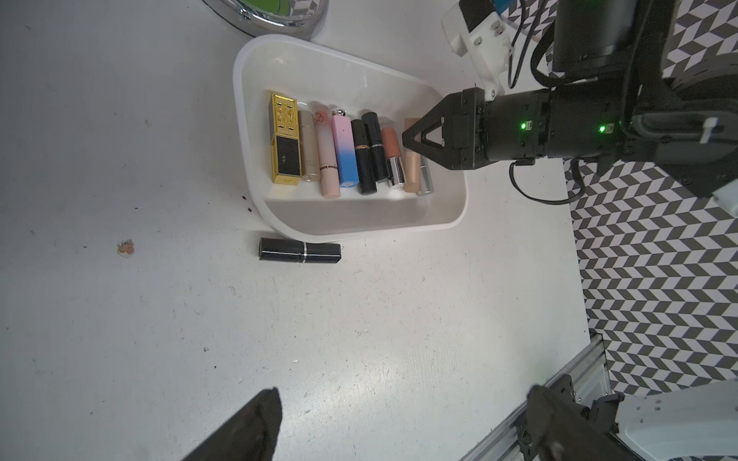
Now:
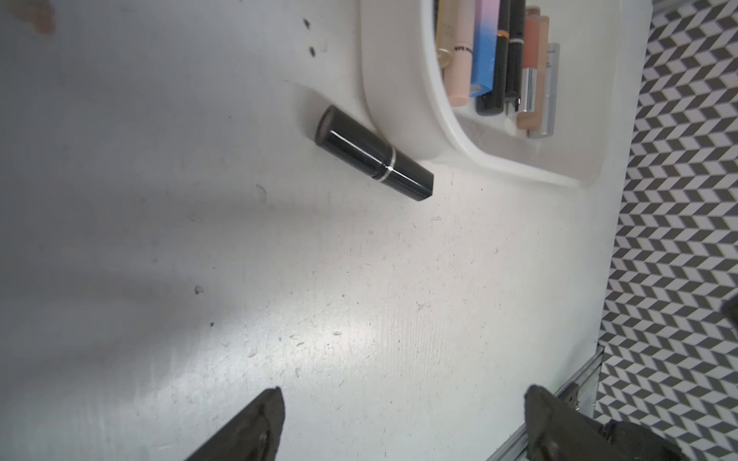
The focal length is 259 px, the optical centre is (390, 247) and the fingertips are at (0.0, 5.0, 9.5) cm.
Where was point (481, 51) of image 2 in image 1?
[343, 163]
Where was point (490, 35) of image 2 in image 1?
[348, 152]
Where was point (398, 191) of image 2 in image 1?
[321, 263]
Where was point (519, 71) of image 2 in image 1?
[386, 161]
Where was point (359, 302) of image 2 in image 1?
[308, 338]
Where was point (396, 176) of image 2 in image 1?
[312, 256]
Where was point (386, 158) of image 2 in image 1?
[301, 250]
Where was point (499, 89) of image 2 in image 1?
[365, 179]
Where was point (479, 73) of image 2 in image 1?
[344, 176]
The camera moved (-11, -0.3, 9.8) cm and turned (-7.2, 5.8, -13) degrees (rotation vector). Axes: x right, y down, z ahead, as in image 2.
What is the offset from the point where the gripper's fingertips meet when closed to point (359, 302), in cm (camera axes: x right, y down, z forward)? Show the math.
Match in image 1: (308, 338)
Lens distortion: small
Corrected for the turn = (308, 338) rotated by (7.2, -5.8, 13) degrees = (266, 282)
Shift in x = 266 - 359 = -93 px
Pixels from centre = 266 - 390 = -124 px
Depth = (focal length * move right - pixels from centre * move ahead) / shift = (259 * (-11) - (-124) * 9.8) / (-93) = (-2849 - (-1215.2)) / (-93) = -1633.8 / (-93) = 17.6 cm
Right of the camera ≈ -2.1 cm
Down from the camera ≈ 3.5 cm
From the fingertips = (right, down, depth) - fingertips = (-2.1, 3.5, 17.6) - (0.0, 5.0, 9.5) = (-2.1, -1.5, 8.1) cm
Between the fingers? no
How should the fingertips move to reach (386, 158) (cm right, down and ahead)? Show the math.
Match in image 1: (301, 250)
Lens distortion: small
Corrected for the turn = (301, 250) rotated by (7.2, -5.8, 13) degrees = (275, 193)
Shift in x = 275 - 386 = -111 px
Pixels from centre = 275 - 390 = -115 px
Depth = (focal length * move right - pixels from centre * move ahead) / shift = (259 * (-11) - (-115) * 9.8) / (-111) = (-2849 - (-1127)) / (-111) = -1722 / (-111) = 15.5 cm
Right of the camera ≈ -0.3 cm
Down from the camera ≈ -5.0 cm
From the fingertips = (right, down, depth) - fingertips = (-0.3, -5.0, 15.5) - (0.0, 5.0, 9.5) = (-0.3, -10.0, 6.0) cm
Between the fingers? no
